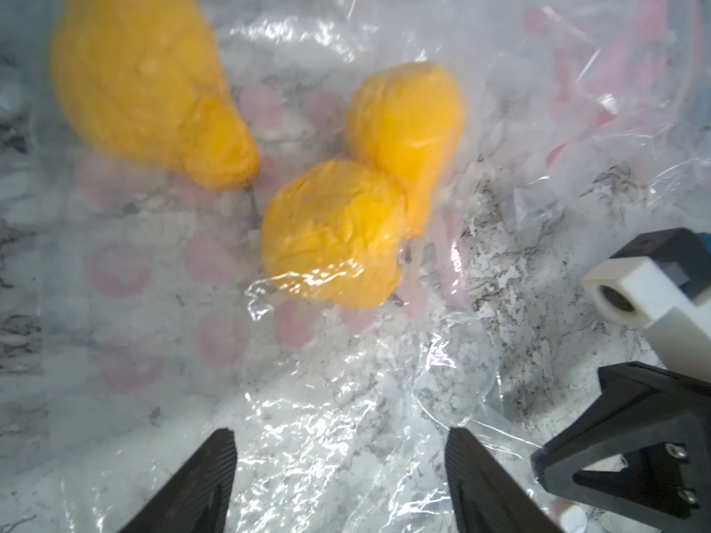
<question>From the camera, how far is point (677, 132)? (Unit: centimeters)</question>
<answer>42.7</answer>
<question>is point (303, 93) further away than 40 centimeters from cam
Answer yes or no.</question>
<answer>No.</answer>
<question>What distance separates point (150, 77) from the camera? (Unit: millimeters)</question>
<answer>110</answer>
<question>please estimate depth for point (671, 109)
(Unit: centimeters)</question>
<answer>42.8</answer>
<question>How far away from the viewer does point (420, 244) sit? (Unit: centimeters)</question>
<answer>21.4</answer>
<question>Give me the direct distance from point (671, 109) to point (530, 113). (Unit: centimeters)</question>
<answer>29.5</answer>
